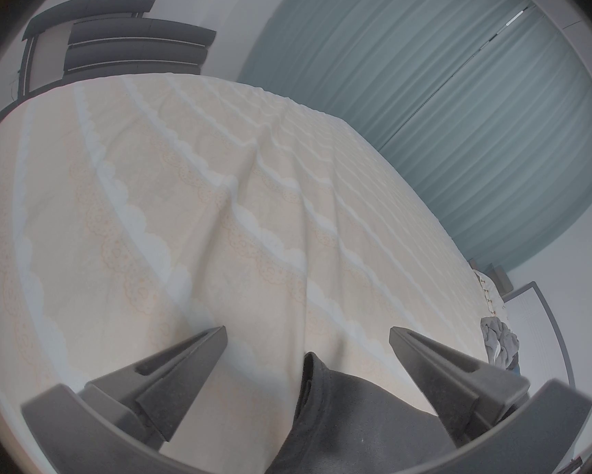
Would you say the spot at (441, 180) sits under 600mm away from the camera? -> no
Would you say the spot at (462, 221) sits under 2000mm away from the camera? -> yes
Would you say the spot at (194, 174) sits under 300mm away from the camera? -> yes
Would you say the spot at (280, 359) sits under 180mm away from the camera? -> yes
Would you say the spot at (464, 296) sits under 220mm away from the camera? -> no
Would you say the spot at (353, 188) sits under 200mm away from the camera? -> no
